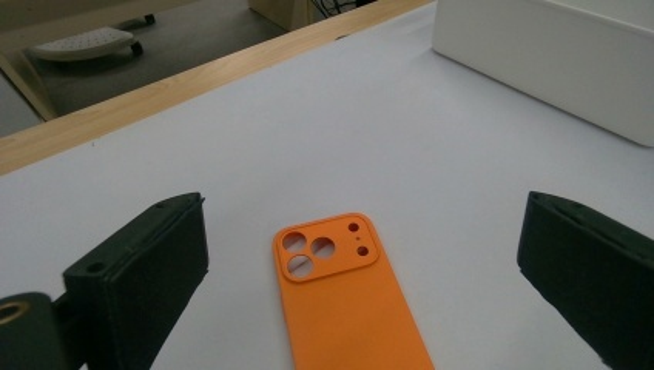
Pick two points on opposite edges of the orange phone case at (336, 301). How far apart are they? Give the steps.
Actual size: about 7.5 cm
Opposite edges: (284, 313), (400, 288)
Size in the image = sqrt((400 - 284)^2 + (313 - 288)^2) = 119 px
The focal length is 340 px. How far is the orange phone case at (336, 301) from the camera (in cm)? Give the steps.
Depth = focal length * actual size / size in the image = 340 * 7.5 / 119 = 21.4 cm
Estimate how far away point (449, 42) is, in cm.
39.9
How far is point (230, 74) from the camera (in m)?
0.437
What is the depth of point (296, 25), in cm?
171.2
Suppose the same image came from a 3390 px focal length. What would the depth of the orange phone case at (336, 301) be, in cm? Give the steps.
Depth = focal length * actual size / size in the image = 3390 * 7.5 / 119 = 213.7 cm
